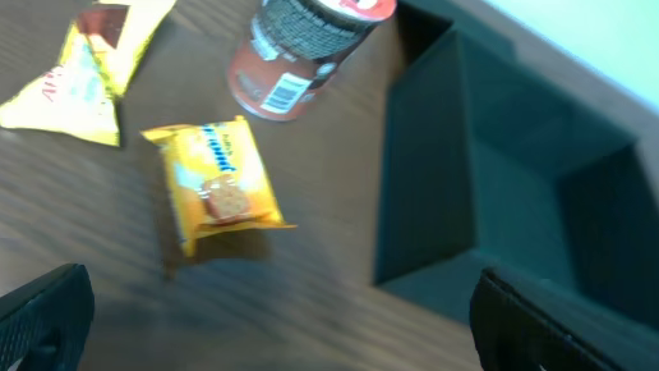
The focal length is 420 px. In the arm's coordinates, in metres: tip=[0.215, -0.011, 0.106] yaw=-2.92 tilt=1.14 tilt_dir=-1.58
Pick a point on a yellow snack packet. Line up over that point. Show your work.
Yellow snack packet: pixel (222, 200)
Where the gripper would land: (154, 359)
Offset right in the image ≈ 0.016 m
Offset up in the image ≈ 0.070 m
Image right, in the arm's axes = (cos(yaw), sin(yaw)) = (cos(-2.92), sin(-2.92)) = (-0.976, -0.220)
Image up, in the arm's axes = (-sin(yaw), cos(yaw)) = (0.220, -0.976)
Move = offset right × image right + offset up × image up = 0.016 × (-0.976, -0.220) + 0.070 × (0.220, -0.976) = (0.000, -0.072) m
Target = tip + move = (0.215, -0.011) + (0.000, -0.072) = (0.215, -0.083) m
Distance to move = √(0.000² + (-0.072)²) = 0.072 m
Lined up already (within 0.02 m)? 0.072 ≥ 0.02, so no
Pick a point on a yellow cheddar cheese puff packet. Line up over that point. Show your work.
Yellow cheddar cheese puff packet: pixel (118, 23)
Where the gripper would land: (154, 359)
Offset right in the image ≈ -0.058 m
Offset up in the image ≈ 0.163 m
Image right, in the arm's axes = (cos(yaw), sin(yaw)) = (cos(-2.92), sin(-2.92)) = (-0.976, -0.220)
Image up, in the arm's axes = (-sin(yaw), cos(yaw)) = (0.220, -0.976)
Move = offset right × image right + offset up × image up = -0.058 × (-0.976, -0.220) + 0.163 × (0.220, -0.976) = (0.092, -0.146) m
Target = tip + move = (0.215, -0.011) + (0.092, -0.146) = (0.307, -0.157) m
Distance to move = √(0.092² + (-0.146)²) = 0.173 m
Lined up already (within 0.02 m)? 0.173 ≥ 0.02, so no
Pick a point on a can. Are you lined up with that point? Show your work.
Can: pixel (328, 0)
Where the gripper would land: (154, 359)
Offset right in the image ≈ 0.035 m
Offset up in the image ≈ 0.151 m
Image right, in the arm's axes = (cos(yaw), sin(yaw)) = (cos(-2.92), sin(-2.92)) = (-0.976, -0.220)
Image up, in the arm's axes = (-sin(yaw), cos(yaw)) = (0.220, -0.976)
Move = offset right × image right + offset up × image up = 0.035 × (-0.976, -0.220) + 0.151 × (0.220, -0.976) = (-0.001, -0.155) m
Target = tip + move = (0.215, -0.011) + (-0.001, -0.155) = (0.214, -0.166) m
Distance to move = √((-0.001)² + (-0.155)²) = 0.155 m
Lined up (within 0.02 m)? 0.155 ≥ 0.02, so no
